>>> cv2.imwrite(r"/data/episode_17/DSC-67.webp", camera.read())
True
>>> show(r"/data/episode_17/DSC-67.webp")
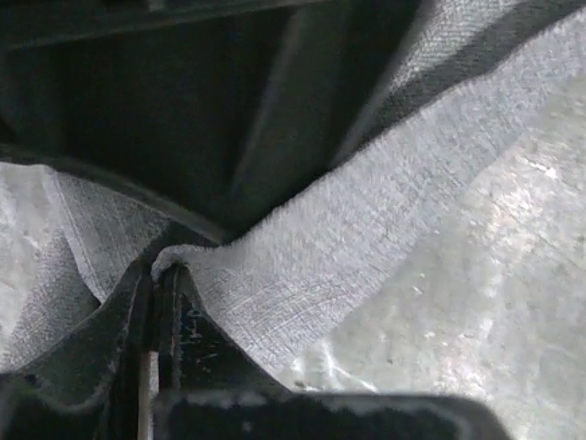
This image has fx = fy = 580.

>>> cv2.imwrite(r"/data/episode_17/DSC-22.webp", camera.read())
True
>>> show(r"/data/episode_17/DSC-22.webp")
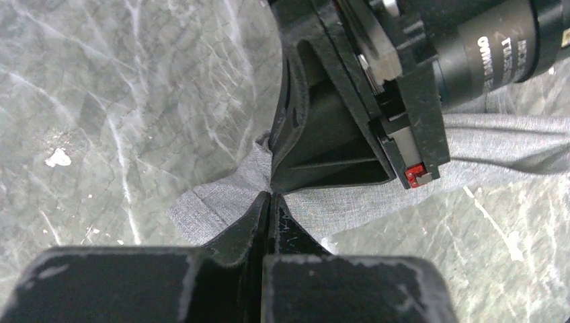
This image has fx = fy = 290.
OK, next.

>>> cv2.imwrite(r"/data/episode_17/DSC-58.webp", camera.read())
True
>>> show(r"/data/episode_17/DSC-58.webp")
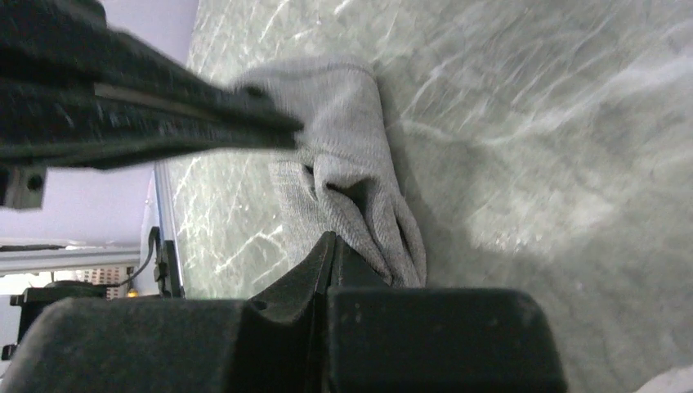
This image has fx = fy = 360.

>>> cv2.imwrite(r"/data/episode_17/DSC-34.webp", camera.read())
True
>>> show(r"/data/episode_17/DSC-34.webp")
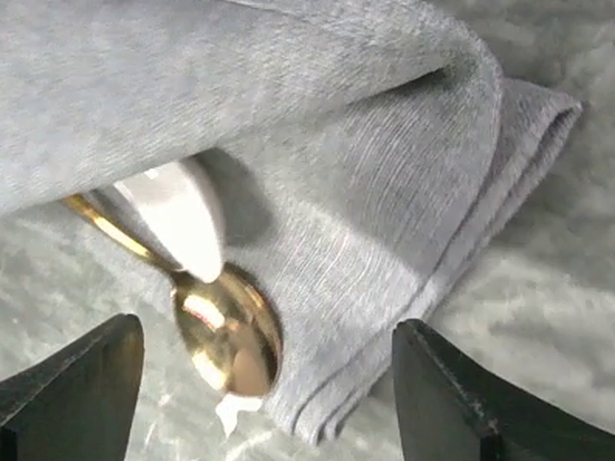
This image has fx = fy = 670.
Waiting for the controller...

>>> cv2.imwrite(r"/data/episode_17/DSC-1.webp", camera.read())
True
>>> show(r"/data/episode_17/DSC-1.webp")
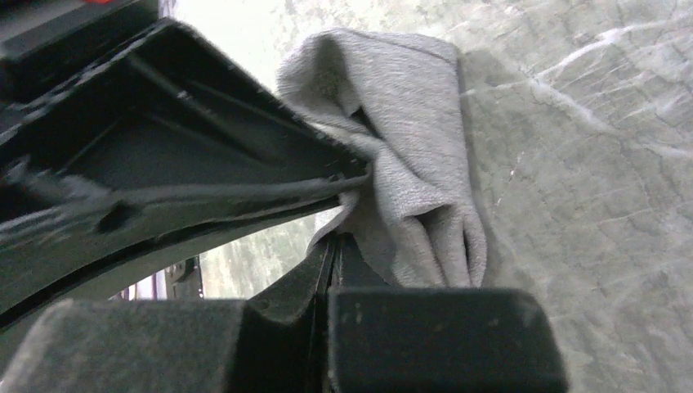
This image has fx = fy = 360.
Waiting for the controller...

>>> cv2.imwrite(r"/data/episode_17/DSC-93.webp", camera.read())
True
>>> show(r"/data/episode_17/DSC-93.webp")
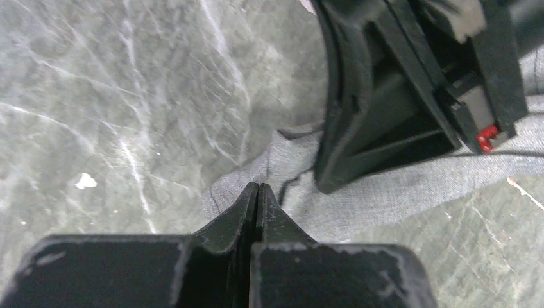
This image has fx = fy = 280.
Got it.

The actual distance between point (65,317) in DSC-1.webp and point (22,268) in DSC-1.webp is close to 4.6 centimeters.
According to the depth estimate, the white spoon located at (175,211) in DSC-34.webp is 18.7 centimeters from the camera.
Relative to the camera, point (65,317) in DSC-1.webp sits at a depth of 3.2 centimeters.
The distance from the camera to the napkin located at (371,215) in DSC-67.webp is 14.6 centimeters.
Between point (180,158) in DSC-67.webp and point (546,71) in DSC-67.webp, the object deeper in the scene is point (546,71) in DSC-67.webp.
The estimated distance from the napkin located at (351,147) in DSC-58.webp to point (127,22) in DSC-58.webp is 46.4 centimeters.
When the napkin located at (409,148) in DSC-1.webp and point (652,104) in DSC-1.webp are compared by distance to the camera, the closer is point (652,104) in DSC-1.webp.
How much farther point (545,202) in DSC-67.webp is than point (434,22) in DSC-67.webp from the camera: 3.1 centimeters.
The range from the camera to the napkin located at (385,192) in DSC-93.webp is 19.7 centimeters.
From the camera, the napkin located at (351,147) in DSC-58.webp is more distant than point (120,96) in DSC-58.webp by 3.9 centimeters.
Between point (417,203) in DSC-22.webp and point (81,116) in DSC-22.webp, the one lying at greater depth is point (417,203) in DSC-22.webp.
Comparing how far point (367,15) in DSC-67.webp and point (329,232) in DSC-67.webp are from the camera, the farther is point (329,232) in DSC-67.webp.
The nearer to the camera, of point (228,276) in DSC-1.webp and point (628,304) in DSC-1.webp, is point (628,304) in DSC-1.webp.
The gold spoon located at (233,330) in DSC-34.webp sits 19.6 centimeters from the camera.
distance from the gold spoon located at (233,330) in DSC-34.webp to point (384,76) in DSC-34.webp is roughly 9.4 centimeters
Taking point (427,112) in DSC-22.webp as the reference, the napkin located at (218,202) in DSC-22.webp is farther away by 9.0 centimeters.
